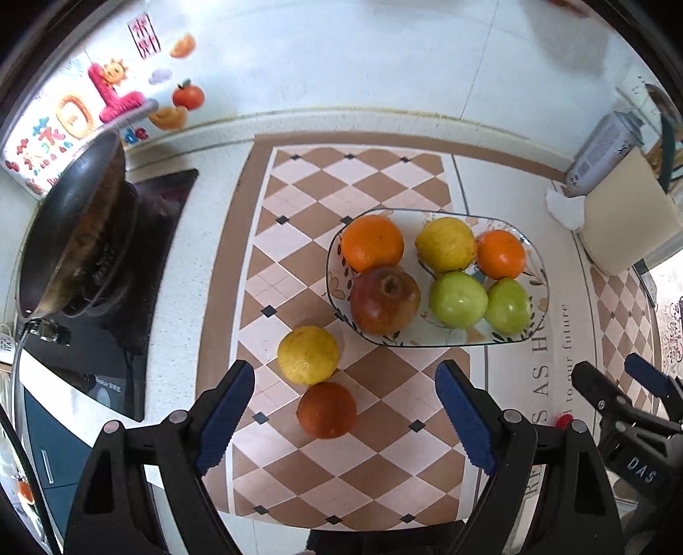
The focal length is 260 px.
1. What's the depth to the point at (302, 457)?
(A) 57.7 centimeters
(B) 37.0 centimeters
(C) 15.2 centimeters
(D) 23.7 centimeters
(D)
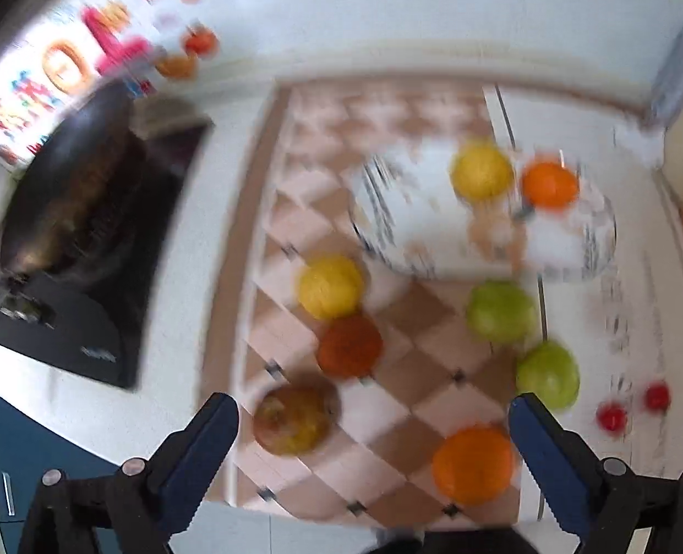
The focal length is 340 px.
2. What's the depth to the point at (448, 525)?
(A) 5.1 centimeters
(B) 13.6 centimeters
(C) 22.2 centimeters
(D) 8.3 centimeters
(C)
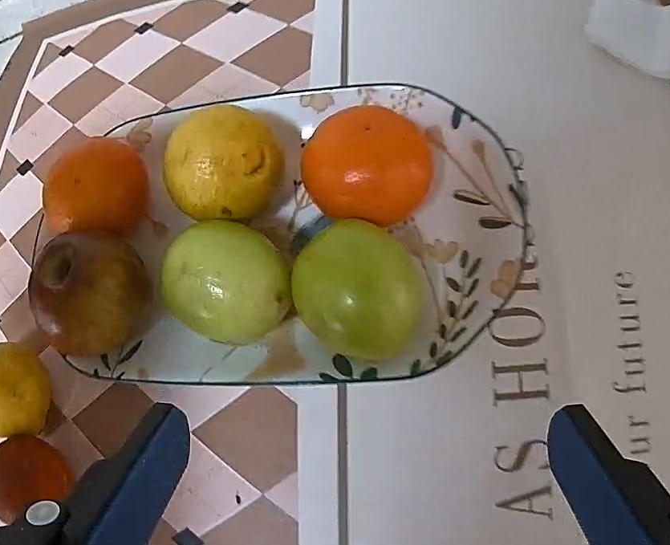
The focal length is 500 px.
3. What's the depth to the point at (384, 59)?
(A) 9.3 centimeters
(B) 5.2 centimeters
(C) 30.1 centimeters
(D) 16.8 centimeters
(C)
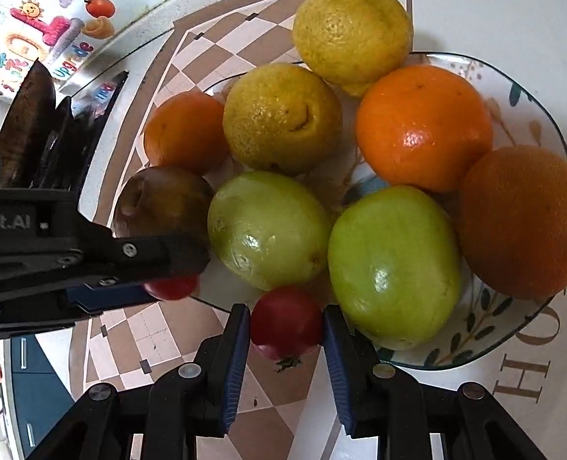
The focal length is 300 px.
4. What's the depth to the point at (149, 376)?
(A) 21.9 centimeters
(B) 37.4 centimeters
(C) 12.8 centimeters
(A)
